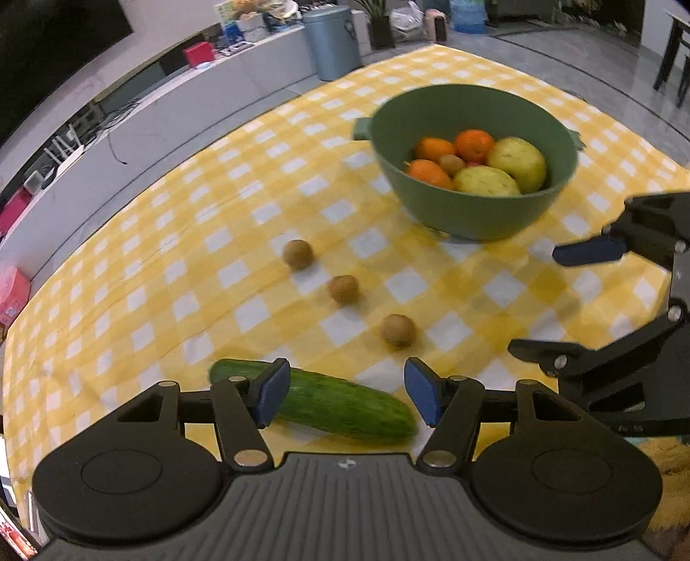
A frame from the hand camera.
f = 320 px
**What's farther from the viewpoint: the surface at [122, 343] or the surface at [297, 425]?**
the surface at [122, 343]

**Give me the depth of the surface at [444, 338].**
around 23.7 centimeters

**For this image, determine the depth of the surface at [102, 125].**
around 118.1 centimeters

**In this picture, how far from the camera is the surface at [397, 30]?**
around 158.2 centimeters

**In this image, is the surface at [342, 381] over 10 centimeters away from the camera?**
yes

**Find the real distance, not the image one, between the surface at [297, 425] and the surface at [444, 338].**
around 12.8 centimeters

**Say the depth of the surface at [587, 101].**
around 108.4 centimeters

